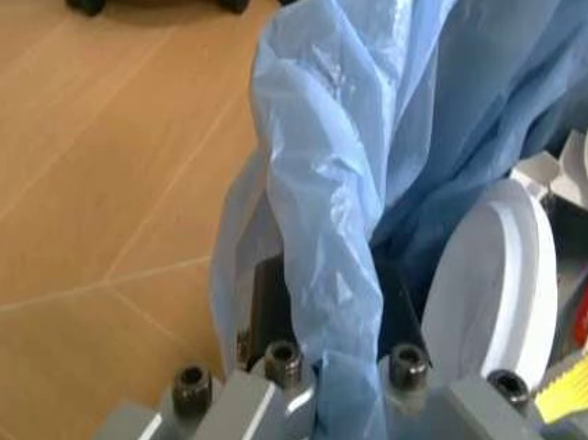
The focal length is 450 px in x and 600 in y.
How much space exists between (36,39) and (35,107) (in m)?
0.109

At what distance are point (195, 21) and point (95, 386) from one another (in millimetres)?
458

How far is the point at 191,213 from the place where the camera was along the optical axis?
1.798 ft

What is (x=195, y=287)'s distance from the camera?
0.502 meters

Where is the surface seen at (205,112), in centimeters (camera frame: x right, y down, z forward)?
(-12.4, -11.3, 63.0)

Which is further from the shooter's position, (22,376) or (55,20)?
(55,20)

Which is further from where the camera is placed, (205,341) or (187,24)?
(187,24)

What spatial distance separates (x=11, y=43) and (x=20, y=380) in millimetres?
402

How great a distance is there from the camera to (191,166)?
58.2 cm

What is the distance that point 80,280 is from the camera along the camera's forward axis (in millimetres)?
488

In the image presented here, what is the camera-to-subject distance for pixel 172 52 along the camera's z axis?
678mm

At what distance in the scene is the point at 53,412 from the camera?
0.421m

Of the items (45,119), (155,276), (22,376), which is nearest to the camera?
(22,376)

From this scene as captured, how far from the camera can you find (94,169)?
0.560 metres

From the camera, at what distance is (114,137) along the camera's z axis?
589 millimetres

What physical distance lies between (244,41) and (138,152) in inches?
9.06

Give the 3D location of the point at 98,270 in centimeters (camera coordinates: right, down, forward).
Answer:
(-21.9, 4.3, 49.5)

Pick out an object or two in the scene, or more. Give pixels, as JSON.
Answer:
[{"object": "white round lid", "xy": [488, 294]}]
